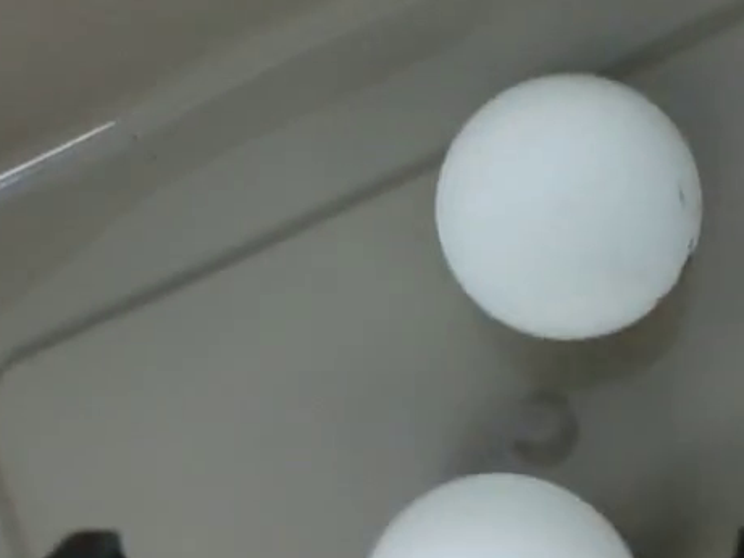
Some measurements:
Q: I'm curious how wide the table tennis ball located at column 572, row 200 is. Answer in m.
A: 0.040
